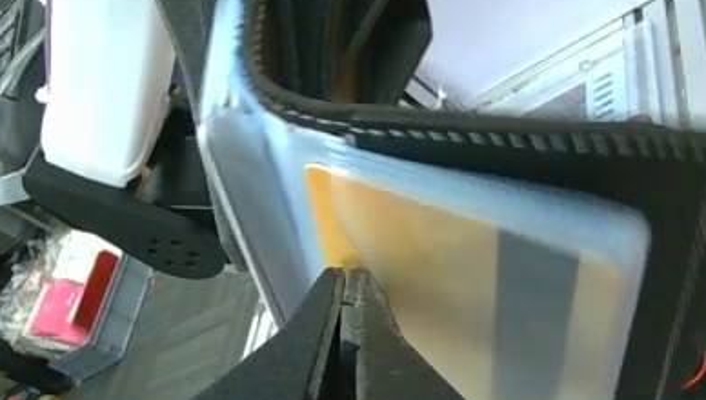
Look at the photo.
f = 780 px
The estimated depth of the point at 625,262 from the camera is 108mm.
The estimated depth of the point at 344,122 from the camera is 120mm.
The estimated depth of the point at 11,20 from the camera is 625mm.
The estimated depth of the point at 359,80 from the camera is 193mm.
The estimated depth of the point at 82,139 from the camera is 420mm.
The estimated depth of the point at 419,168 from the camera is 115mm.
